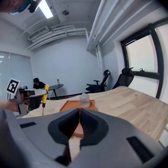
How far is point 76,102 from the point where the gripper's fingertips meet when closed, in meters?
0.31

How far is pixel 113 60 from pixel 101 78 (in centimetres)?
75.2

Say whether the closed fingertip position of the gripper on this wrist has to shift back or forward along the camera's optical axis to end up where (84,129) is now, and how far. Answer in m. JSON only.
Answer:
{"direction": "back", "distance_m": 0.025}

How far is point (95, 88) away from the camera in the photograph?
1574 millimetres

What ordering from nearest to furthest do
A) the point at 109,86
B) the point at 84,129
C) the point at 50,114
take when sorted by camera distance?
the point at 84,129 → the point at 50,114 → the point at 109,86

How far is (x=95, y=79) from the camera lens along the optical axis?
222.6 centimetres

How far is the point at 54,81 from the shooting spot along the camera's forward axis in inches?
80.12

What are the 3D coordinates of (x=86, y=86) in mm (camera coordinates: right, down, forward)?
(128, 128, 2261)

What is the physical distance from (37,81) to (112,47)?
2.59 m

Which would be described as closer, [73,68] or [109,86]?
[109,86]

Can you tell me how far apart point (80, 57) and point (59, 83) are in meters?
1.40

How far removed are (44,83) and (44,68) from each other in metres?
0.72

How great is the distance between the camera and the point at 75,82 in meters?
2.16

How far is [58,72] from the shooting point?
6.471 feet

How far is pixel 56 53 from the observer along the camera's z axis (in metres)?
1.78

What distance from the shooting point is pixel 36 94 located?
0.494 ft

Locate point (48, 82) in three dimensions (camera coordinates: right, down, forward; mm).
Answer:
(-1667, -71, 1998)

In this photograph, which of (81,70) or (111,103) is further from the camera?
(81,70)

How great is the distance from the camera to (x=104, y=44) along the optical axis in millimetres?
1423

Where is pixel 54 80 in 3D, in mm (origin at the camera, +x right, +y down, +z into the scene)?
(-1345, -159, 2023)

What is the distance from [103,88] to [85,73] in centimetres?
108.5

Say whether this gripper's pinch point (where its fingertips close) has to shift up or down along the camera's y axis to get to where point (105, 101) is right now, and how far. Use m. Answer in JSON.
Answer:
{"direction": "down", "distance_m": 0.117}

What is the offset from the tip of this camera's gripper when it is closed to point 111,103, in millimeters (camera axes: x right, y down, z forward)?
(266, 123, 308)

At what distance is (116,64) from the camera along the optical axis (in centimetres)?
114.3

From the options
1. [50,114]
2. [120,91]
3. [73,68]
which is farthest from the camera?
[73,68]

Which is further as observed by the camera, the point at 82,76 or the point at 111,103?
the point at 82,76

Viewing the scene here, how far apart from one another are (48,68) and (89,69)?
1.84 m
